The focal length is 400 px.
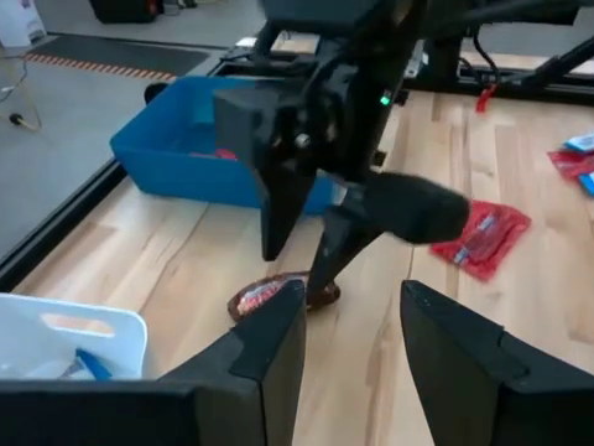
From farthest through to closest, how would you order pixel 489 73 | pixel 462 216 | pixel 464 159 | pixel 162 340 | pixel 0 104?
1. pixel 0 104
2. pixel 489 73
3. pixel 464 159
4. pixel 162 340
5. pixel 462 216

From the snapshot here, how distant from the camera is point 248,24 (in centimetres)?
350.7

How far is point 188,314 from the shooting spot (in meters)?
0.356

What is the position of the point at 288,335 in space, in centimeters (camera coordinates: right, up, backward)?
(-0.1, -2.1, -7.5)

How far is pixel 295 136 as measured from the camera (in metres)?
0.201

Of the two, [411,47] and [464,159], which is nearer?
[411,47]

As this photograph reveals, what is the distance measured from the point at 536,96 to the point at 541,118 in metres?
0.054

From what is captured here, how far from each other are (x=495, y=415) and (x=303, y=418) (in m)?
0.252

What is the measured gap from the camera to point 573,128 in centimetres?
53.1

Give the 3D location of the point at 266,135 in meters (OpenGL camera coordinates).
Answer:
(-0.014, 0.042, -0.193)

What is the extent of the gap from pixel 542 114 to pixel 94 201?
1.997 feet

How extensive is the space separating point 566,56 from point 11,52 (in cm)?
402.5

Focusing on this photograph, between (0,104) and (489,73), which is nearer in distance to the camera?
(489,73)

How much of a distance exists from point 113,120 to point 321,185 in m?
2.368

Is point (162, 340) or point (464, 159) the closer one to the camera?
point (162, 340)

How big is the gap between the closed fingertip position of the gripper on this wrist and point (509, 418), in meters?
0.057

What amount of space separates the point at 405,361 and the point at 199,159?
0.273 metres

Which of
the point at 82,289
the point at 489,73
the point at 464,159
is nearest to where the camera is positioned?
the point at 82,289

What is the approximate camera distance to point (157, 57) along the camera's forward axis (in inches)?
121.34

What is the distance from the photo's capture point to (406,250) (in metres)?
0.391

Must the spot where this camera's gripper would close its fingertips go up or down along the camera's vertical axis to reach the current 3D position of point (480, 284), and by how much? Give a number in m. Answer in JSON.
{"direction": "down", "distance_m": 0.036}

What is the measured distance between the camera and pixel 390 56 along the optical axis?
0.221m

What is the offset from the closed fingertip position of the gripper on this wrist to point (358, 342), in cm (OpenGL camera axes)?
(3.4, -7.7, -21.4)

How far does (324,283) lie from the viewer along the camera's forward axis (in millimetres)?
271

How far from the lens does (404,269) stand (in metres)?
0.375

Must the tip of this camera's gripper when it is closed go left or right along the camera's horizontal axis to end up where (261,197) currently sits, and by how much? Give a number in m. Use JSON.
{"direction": "left", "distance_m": 0.041}

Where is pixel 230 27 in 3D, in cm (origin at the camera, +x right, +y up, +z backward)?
(-56.1, 166.2, -345.0)
